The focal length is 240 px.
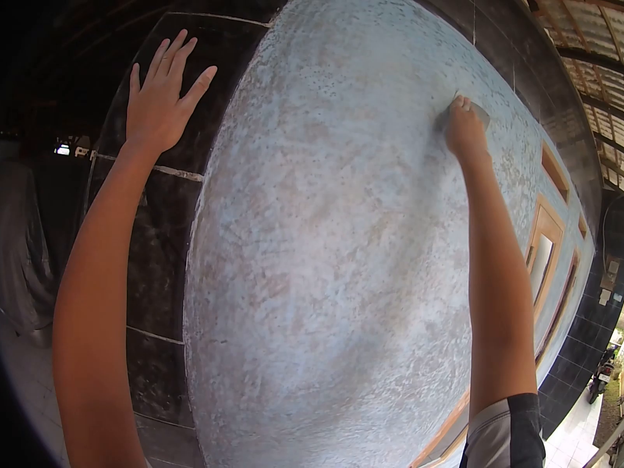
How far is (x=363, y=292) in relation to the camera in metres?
0.38

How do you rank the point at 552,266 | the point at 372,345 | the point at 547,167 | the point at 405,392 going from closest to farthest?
the point at 372,345
the point at 405,392
the point at 547,167
the point at 552,266

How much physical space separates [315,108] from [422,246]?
0.29 metres

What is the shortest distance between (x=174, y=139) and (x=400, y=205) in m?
0.34

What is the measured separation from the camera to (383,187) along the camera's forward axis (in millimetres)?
353

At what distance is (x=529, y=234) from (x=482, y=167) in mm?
519

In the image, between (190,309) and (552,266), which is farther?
(552,266)

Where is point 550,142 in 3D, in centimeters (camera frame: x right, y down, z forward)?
(86.6, -36.2, 50.7)

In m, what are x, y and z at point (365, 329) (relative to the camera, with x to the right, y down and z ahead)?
(0.093, 0.172, 0.400)

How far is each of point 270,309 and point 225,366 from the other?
13.6cm

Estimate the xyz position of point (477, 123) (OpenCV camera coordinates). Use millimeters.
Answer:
(260, -185, 291)

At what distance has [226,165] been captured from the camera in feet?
0.95

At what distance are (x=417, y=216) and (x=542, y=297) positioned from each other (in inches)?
36.59

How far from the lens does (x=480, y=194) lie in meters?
0.25

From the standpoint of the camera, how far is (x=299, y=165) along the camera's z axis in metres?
0.32

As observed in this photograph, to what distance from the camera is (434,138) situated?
14.23 inches

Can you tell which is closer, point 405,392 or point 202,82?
point 202,82

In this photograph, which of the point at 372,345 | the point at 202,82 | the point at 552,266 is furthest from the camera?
the point at 552,266

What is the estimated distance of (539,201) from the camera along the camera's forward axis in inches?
20.26

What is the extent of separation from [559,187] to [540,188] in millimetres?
332

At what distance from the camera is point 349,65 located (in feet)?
0.97

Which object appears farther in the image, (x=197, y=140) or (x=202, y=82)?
(x=197, y=140)

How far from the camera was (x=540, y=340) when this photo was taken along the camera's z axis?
79.4 centimetres
